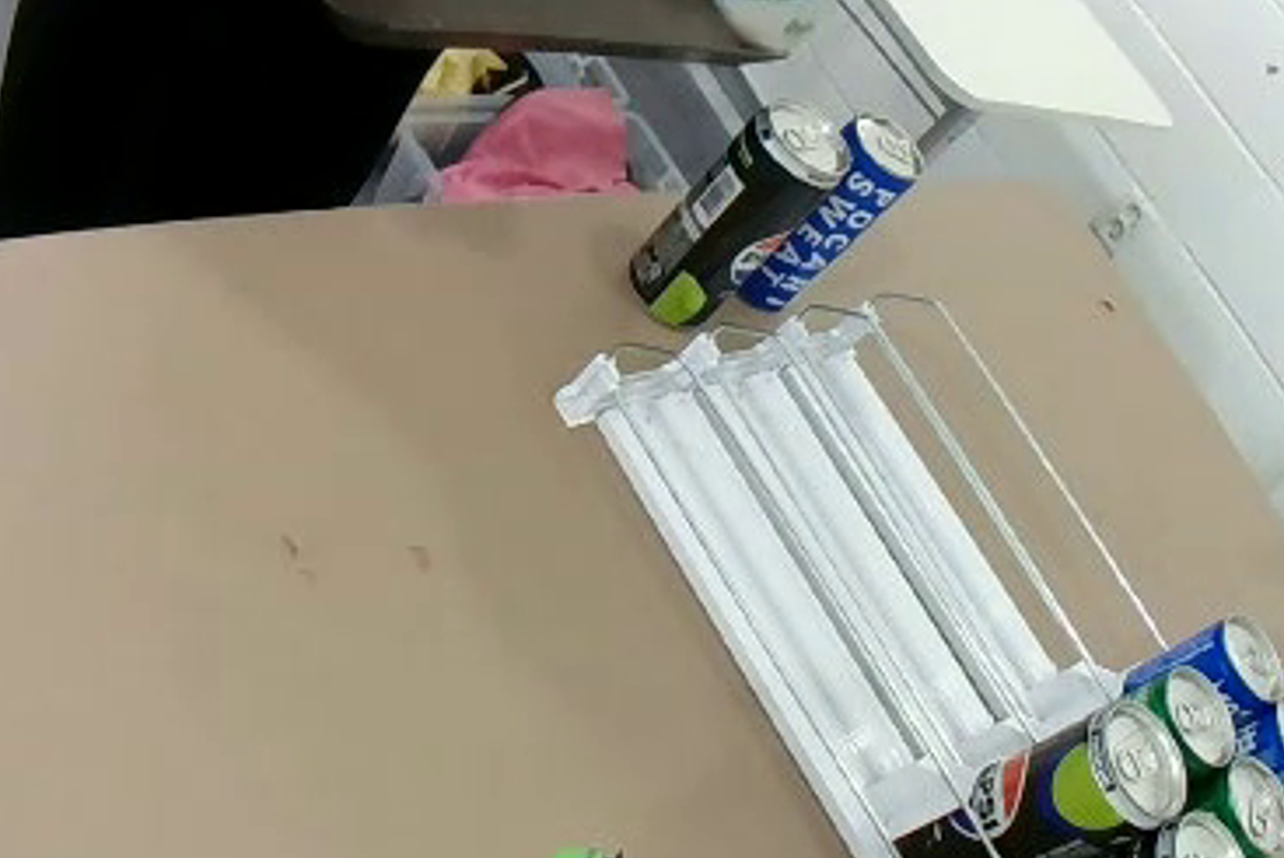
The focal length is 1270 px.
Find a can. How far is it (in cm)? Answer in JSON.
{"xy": [785, 162], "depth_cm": 62.3}
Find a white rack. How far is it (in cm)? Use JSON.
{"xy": [900, 670], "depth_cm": 65.9}
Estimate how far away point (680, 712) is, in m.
0.566
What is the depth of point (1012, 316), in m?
0.963
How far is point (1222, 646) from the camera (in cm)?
61.8
